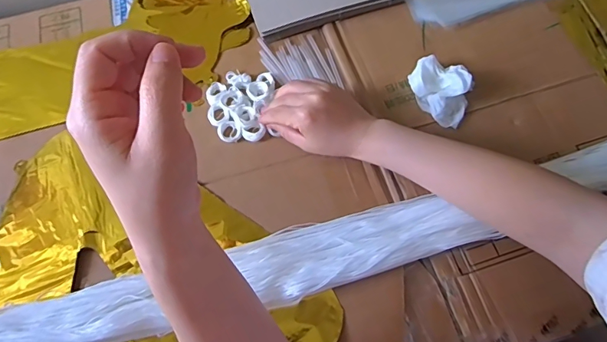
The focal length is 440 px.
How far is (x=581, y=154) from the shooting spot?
1.589 feet

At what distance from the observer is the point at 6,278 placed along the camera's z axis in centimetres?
43.3

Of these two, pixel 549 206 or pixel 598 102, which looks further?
pixel 598 102

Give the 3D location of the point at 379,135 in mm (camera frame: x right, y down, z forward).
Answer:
(78, -36, 446)

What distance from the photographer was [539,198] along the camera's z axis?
1.200ft

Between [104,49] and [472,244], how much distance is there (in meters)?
0.384

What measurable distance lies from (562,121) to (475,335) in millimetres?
269

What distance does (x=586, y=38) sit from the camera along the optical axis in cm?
55.3

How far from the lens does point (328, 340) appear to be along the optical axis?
41.1 cm

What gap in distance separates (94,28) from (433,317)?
0.547 meters

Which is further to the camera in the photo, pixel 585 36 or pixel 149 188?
pixel 585 36

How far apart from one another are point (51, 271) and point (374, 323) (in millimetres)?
331

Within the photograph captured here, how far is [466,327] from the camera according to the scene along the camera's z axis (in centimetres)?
42.3

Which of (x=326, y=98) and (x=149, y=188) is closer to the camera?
(x=149, y=188)

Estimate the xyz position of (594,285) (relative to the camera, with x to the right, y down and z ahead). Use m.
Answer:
(0.221, 0.087, 0.331)

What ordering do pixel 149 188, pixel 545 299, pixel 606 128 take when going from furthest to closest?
pixel 606 128 → pixel 545 299 → pixel 149 188

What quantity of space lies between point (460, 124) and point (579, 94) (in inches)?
6.07

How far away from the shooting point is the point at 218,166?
485mm

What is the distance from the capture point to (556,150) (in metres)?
0.491

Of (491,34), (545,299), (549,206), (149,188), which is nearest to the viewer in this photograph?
(149,188)

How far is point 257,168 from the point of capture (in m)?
0.484

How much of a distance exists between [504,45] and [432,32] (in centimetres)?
9.1

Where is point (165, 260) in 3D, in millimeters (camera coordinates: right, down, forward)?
(-75, 49, 237)
